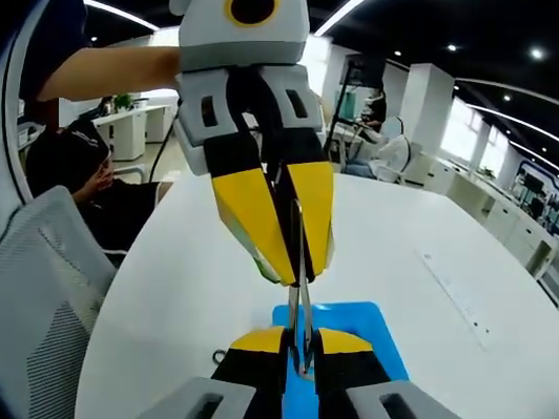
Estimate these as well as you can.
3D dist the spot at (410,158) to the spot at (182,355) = 233.7 cm
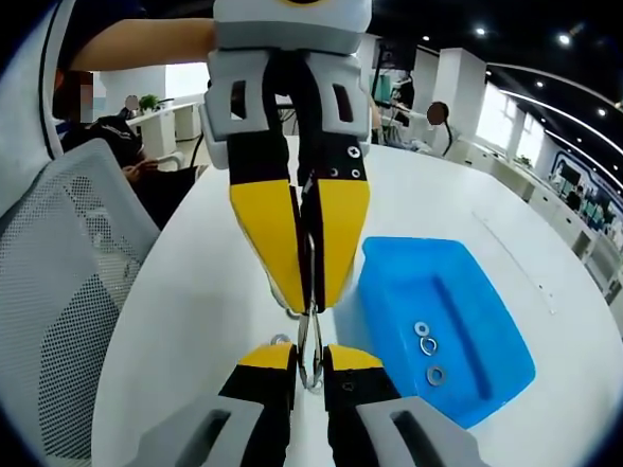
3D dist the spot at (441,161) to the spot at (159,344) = 99.1 cm
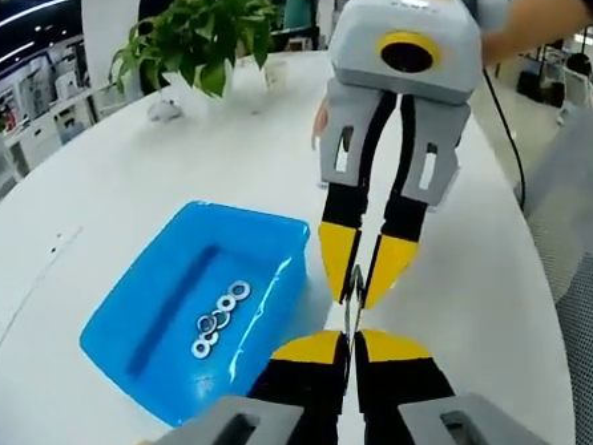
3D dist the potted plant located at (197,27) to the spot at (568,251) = 66.3 cm
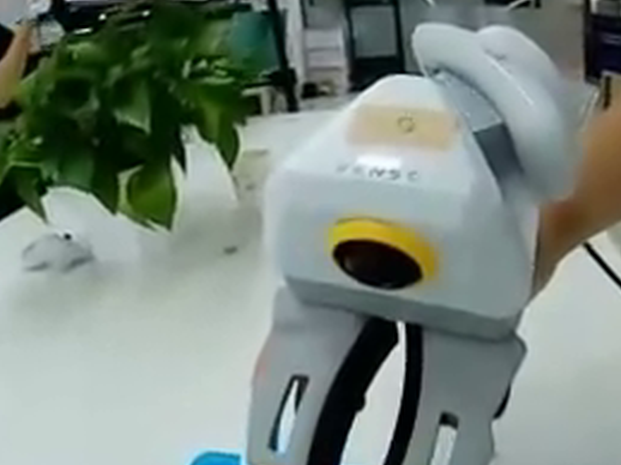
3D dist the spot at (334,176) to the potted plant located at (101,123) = 45.8 cm
